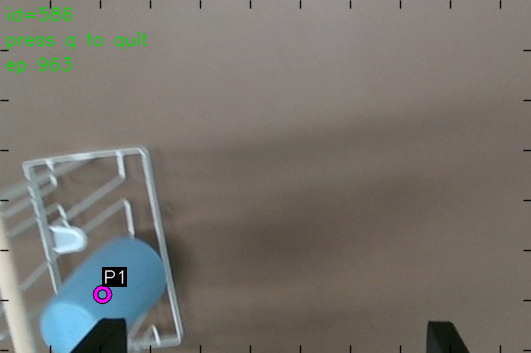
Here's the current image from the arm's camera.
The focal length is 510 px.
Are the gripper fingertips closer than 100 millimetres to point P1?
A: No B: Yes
A
